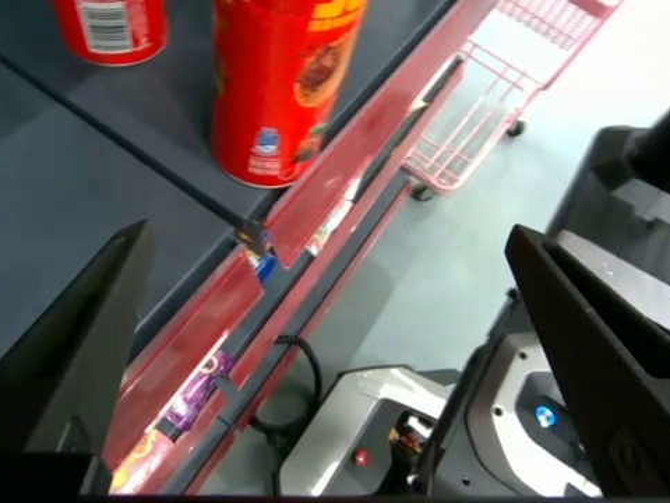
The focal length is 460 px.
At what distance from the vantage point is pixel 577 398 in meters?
0.10

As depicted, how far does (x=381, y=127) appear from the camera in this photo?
0.34 m

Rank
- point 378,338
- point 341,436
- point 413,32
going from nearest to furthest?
point 413,32 → point 341,436 → point 378,338

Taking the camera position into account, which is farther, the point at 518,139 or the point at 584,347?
the point at 518,139

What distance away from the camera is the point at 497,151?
1681 mm

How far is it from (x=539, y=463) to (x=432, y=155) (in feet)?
4.32

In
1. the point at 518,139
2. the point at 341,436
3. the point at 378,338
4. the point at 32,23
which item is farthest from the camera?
the point at 518,139

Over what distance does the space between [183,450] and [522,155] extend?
60.89 inches

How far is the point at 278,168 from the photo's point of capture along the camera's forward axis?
25.6cm

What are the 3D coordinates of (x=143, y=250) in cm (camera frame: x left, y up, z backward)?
(4.9, 0.0, -11.3)

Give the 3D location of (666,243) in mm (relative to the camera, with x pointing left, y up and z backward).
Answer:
(-342, 7, -506)

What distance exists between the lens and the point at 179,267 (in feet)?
0.74

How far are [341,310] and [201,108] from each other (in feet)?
3.33

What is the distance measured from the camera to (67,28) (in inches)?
10.18

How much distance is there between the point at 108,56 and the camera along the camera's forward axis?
0.27 meters

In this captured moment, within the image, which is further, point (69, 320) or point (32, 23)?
point (32, 23)

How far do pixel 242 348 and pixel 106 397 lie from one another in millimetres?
550

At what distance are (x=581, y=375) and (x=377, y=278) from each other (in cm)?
123.6

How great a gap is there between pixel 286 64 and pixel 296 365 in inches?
38.50

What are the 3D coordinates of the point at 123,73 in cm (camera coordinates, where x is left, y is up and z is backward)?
(13.2, 11.0, -27.8)

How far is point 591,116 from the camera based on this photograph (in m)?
1.89

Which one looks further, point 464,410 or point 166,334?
point 464,410

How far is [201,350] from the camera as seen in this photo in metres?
0.24
